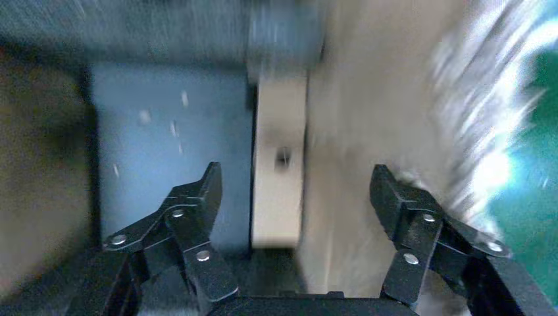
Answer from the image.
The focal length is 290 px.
Which object has the greater depth, the surface at (1, 125) or the surface at (243, 158)?
Answer: The surface at (243, 158)
Which object has the greater depth, the surface at (241, 111) or the surface at (0, 153)?
Answer: The surface at (241, 111)
Which object has the greater depth, the surface at (100, 122) or the surface at (0, 240)?
Answer: The surface at (100, 122)
